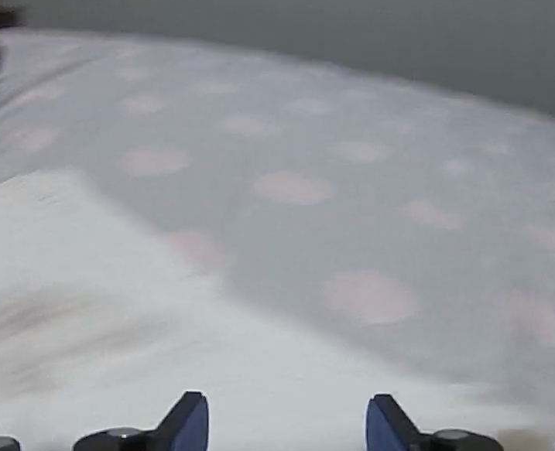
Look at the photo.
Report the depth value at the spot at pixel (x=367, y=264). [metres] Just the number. 0.484
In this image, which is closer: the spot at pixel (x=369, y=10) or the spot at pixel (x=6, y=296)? spot at pixel (x=6, y=296)
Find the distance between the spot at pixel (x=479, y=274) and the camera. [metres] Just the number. 0.497
